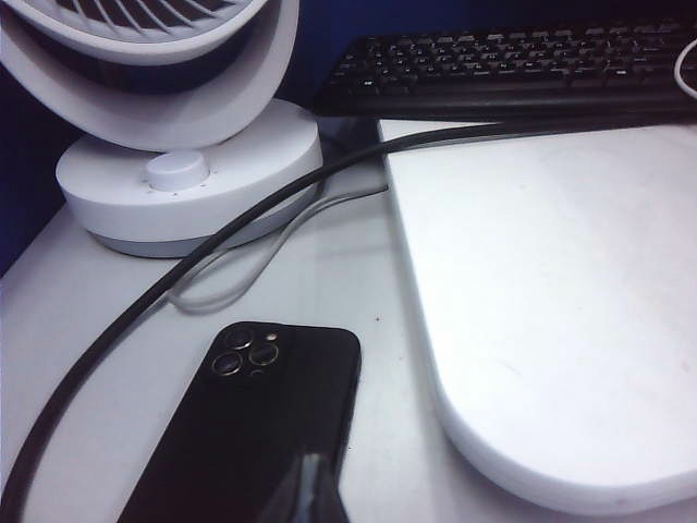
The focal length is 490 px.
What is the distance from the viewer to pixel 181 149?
1.194ft

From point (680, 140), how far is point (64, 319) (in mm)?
409

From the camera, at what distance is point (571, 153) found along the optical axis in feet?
1.05

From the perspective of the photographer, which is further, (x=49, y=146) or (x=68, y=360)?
(x=49, y=146)

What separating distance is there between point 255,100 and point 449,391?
0.945 ft

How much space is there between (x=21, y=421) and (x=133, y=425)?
6.1cm

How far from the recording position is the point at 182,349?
278 mm

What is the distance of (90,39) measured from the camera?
26.6cm

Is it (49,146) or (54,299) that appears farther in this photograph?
(49,146)

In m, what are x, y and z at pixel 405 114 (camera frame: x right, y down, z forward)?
(0.037, -0.116, 0.387)

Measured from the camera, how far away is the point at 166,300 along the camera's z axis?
1.033 ft

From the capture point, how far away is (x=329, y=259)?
332 millimetres

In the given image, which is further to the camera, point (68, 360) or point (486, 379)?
point (68, 360)

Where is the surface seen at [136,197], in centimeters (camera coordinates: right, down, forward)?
(-14.7, -4.3, 33.0)

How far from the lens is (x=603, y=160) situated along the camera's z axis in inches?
12.20

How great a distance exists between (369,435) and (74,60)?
33.0 centimetres

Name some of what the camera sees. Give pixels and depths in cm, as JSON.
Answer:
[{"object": "black phone", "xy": [261, 426], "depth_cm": 21.8}]

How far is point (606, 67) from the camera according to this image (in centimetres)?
36.5
